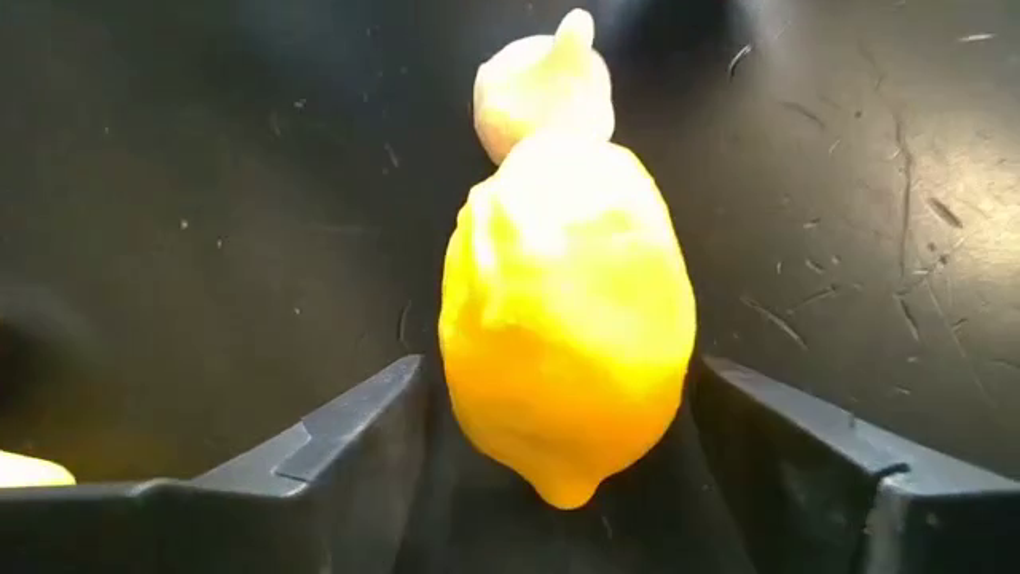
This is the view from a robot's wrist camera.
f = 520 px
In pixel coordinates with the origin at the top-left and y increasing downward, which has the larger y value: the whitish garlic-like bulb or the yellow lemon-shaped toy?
The yellow lemon-shaped toy
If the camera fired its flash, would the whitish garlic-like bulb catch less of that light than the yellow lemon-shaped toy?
Yes
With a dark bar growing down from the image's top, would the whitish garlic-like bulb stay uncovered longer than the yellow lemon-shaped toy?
No
